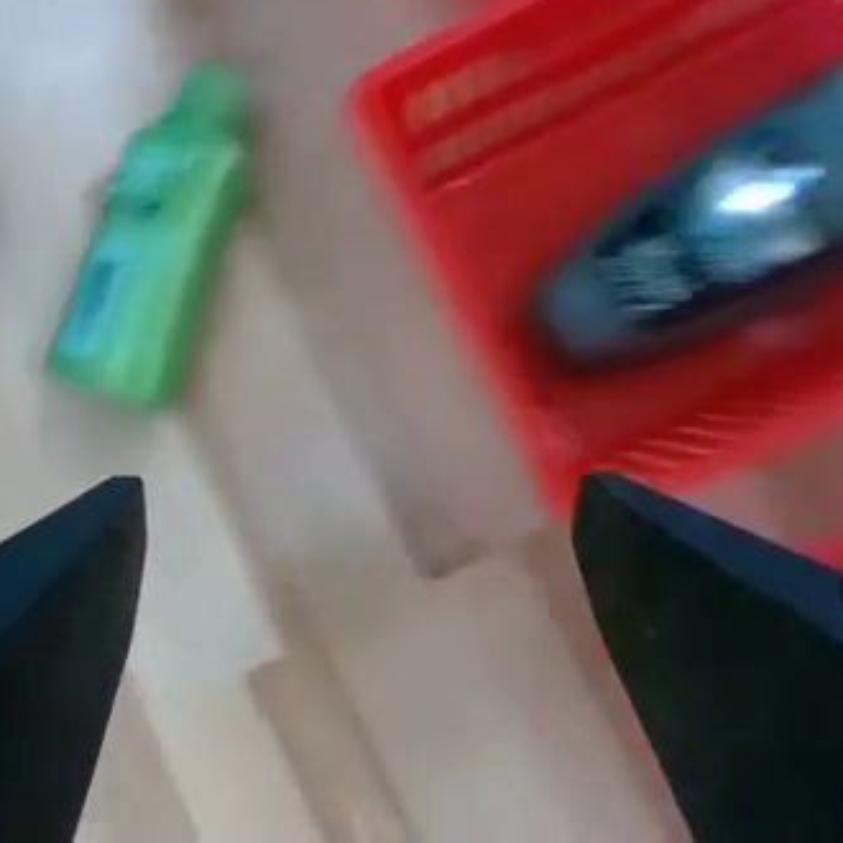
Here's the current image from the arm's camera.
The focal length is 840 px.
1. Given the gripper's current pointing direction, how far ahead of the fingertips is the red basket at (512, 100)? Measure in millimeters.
133 millimeters.
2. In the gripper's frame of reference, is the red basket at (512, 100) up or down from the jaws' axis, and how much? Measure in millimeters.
49 millimeters up.
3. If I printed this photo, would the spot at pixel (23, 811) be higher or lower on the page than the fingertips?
Lower.
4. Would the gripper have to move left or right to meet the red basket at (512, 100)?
Right.
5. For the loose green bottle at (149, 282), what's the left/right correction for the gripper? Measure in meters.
0.052 meters left.
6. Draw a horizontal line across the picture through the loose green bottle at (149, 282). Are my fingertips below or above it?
Below.
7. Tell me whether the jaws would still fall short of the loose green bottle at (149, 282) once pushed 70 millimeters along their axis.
Yes.
